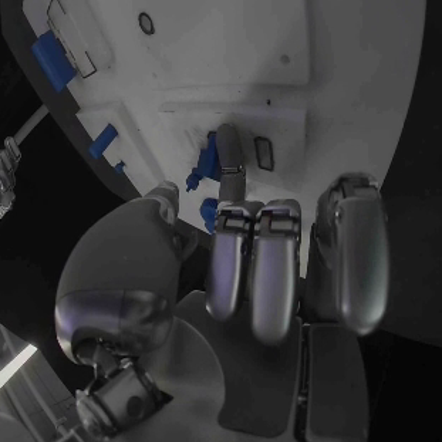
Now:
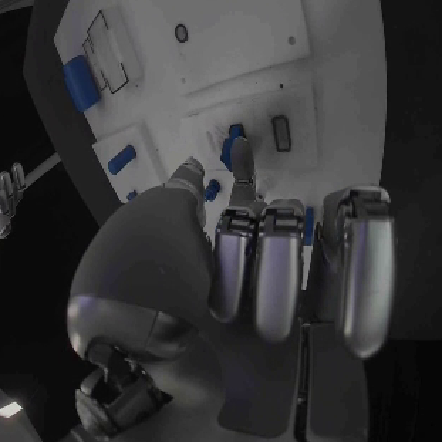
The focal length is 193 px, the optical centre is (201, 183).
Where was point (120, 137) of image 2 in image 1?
[100, 115]
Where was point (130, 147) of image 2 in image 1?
[111, 126]
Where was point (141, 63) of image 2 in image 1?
[110, 45]
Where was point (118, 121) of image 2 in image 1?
[97, 96]
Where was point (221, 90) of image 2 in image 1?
[198, 89]
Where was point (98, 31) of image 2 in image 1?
[57, 14]
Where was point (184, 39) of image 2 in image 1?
[149, 30]
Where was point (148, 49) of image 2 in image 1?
[114, 31]
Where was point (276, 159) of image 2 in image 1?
[258, 174]
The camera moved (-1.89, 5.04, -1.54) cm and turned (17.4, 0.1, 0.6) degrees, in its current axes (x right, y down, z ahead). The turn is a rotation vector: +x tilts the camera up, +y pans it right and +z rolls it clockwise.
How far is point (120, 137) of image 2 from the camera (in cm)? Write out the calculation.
In image 1: (100, 115)
Lens distortion: too large to triangulate
Depth by eye ≈ 24.4 cm
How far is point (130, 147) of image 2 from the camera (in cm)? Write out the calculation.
In image 1: (111, 126)
Lens distortion: too large to triangulate
Depth by eye ≈ 23.5 cm
